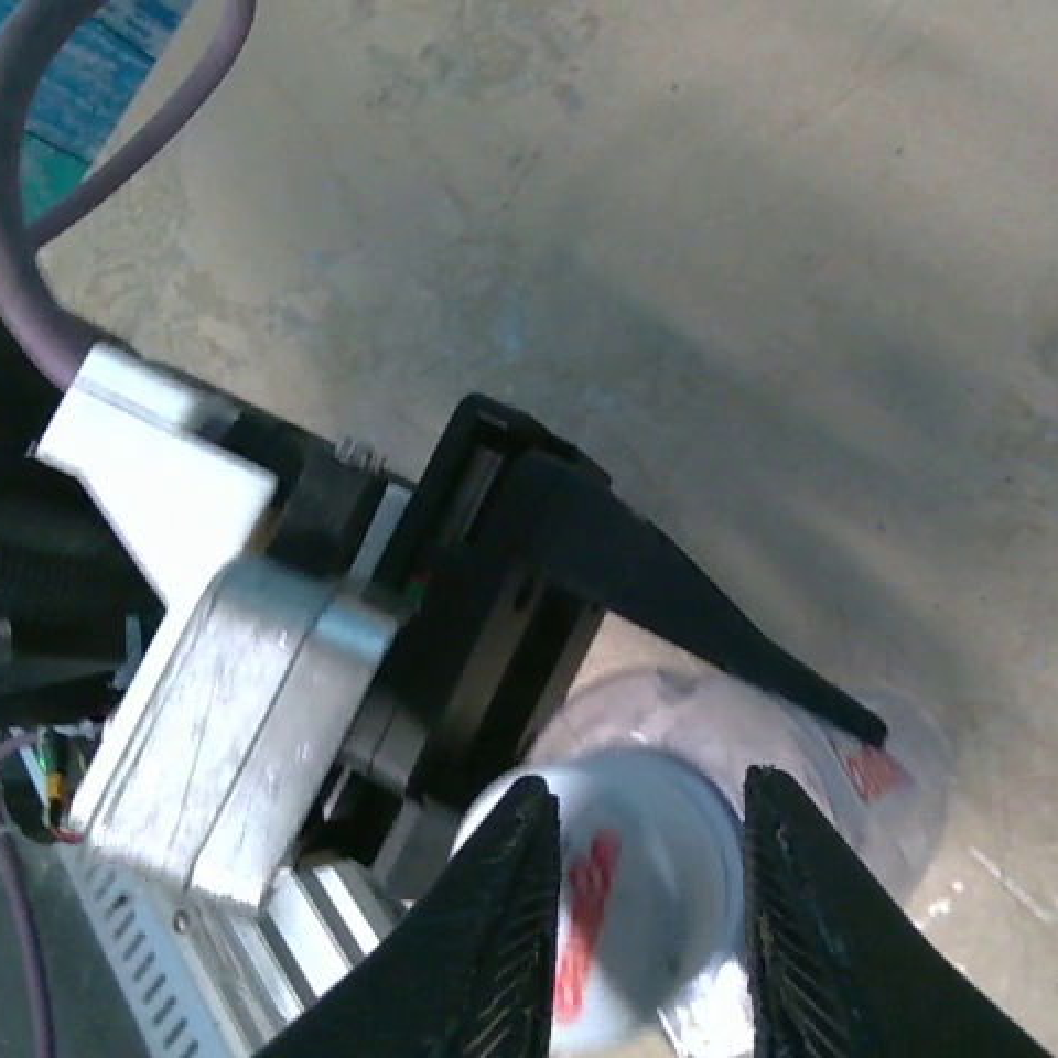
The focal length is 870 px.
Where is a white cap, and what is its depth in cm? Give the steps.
Location: (651, 847)
Endpoints: (560, 763), (676, 993)
Size in pixels = sqrt((676 - 560)^2 + (993 - 763)^2) = 258 px
Real size: about 2.8 cm
Distance from the camera = focal length * real size / size in pixels = 870 * 2.8 / 258 = 9.4 cm
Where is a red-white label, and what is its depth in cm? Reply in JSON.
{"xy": [591, 869], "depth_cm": 9.9}
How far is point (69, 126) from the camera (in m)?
0.54
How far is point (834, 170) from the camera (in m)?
0.30
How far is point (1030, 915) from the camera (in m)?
0.24
